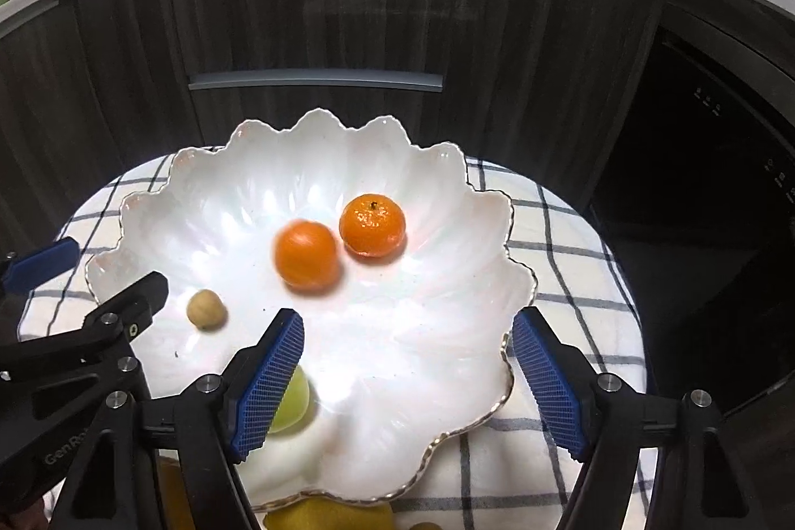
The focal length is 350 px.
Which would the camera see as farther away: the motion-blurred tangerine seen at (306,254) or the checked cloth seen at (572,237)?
checked cloth
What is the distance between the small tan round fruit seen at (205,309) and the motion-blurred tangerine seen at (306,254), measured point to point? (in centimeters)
8.2
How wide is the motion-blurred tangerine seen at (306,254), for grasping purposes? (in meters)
0.045
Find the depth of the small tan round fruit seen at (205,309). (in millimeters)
201
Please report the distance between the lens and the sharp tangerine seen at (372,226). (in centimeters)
23.9
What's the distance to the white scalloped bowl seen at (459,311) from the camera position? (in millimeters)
215
